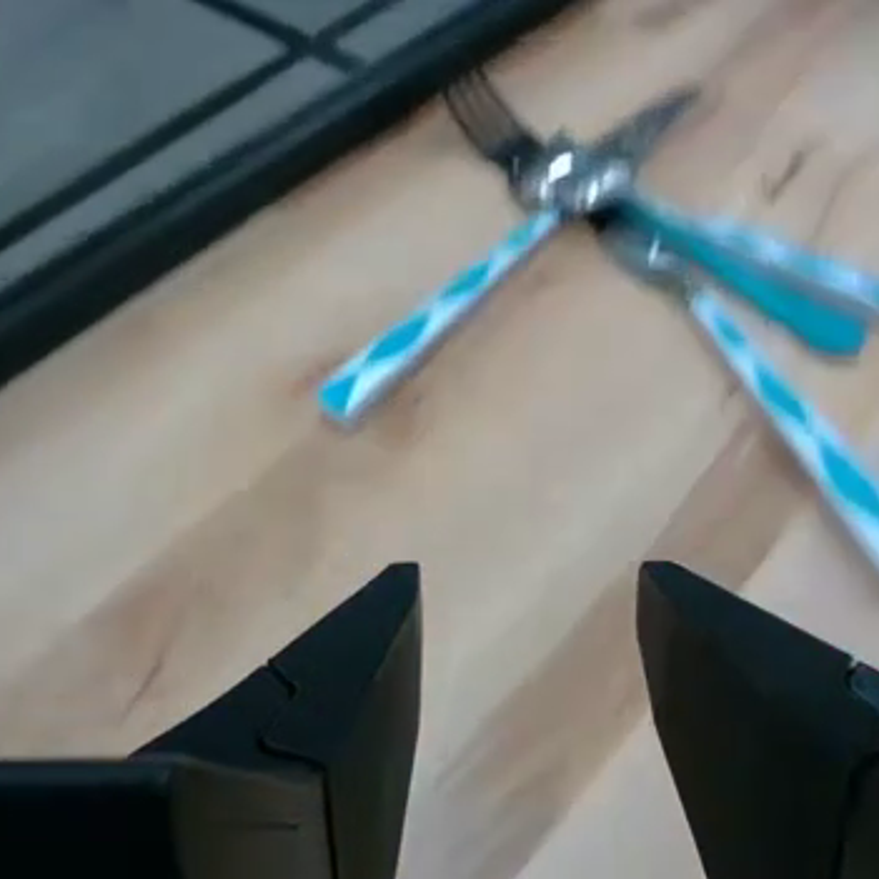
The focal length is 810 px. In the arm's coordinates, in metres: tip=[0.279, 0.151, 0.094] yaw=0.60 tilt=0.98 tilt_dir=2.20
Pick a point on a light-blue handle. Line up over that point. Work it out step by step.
Light-blue handle: pixel (356, 386)
Where the gripper would land: (518, 793)
Offset right in the picture ≈ -0.046 m
Offset up in the picture ≈ 0.117 m
Picture right, in the arm's axes = (cos(yaw), sin(yaw)) = (cos(0.60), sin(0.60)) = (0.825, 0.565)
Picture up, in the arm's axes = (-sin(yaw), cos(yaw)) = (-0.565, 0.825)
Move = offset right · picture right + offset up · picture up = -0.046 · (0.825, 0.565) + 0.117 · (-0.565, 0.825) = (-0.104, 0.071) m
Target = tip + move = (0.279, 0.151) + (-0.104, 0.071) = (0.175, 0.222) m
Distance to move = √((-0.104)² + 0.071²) = 0.126 m
Lined up before moving (within 0.02 m)? 0.126 ≥ 0.02, so no
